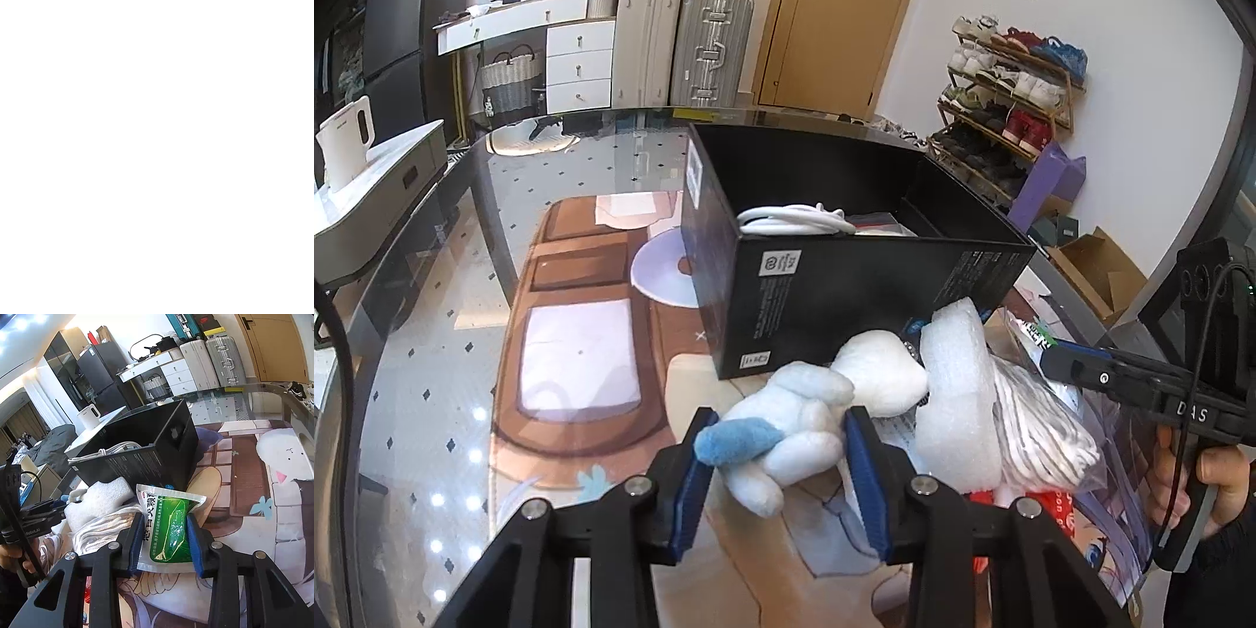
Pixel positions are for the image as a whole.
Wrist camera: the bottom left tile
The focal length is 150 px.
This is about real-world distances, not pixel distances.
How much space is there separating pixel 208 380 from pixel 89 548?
195.2 cm

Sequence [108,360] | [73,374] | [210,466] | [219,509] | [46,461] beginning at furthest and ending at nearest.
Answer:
[73,374], [108,360], [46,461], [210,466], [219,509]

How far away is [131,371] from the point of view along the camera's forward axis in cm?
174.8

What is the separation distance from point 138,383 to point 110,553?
2622mm

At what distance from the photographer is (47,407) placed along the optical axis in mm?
2638

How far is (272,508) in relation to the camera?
0.351 feet

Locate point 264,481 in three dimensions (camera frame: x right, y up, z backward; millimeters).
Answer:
(117, -10, -131)

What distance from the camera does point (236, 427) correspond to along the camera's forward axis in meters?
0.222

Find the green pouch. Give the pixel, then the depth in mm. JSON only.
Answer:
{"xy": [172, 527], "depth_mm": 105}

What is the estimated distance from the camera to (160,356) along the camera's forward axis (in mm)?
1462

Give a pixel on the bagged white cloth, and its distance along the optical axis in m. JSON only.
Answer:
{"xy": [106, 527], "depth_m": 0.139}

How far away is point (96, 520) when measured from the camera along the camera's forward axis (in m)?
0.148

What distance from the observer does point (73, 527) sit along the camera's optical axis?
154 millimetres

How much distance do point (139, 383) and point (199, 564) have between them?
264.3 cm

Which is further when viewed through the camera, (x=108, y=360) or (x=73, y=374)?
(x=73, y=374)

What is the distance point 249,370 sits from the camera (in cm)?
146.8

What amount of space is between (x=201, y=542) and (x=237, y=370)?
188.0 centimetres

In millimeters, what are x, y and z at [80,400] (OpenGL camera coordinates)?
(-1579, 1458, -2491)

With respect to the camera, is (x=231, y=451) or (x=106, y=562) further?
(x=231, y=451)
